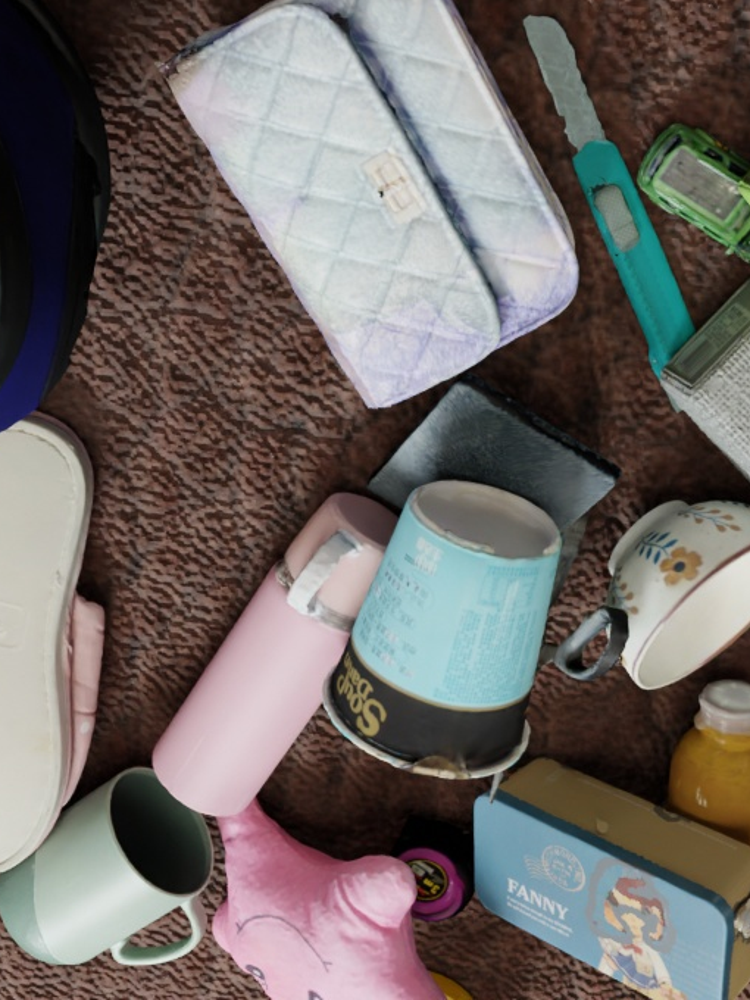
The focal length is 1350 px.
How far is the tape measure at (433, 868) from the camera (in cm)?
82.6
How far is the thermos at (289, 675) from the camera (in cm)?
74.3
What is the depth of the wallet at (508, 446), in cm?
70.4
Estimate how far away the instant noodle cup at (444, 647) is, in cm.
67.8
